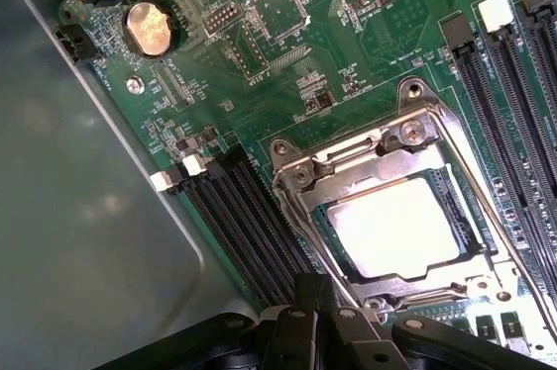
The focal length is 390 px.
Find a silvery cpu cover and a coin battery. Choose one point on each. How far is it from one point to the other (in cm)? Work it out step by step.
Silvery cpu cover: at (305, 192), depth: about 15.8 cm
Coin battery: at (149, 28), depth: about 15.0 cm
Difference across the image: about 8.8 cm
Depth difference = 15.8 - 15.0 = 0.8 cm
Distance = sqrt(difference across the image^2 + depth difference^2) = sqrt(8.8^2 + 0.8^2) = 8.8 cm
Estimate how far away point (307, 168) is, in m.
0.155
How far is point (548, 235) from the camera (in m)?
0.139
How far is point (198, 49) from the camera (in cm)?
15.3
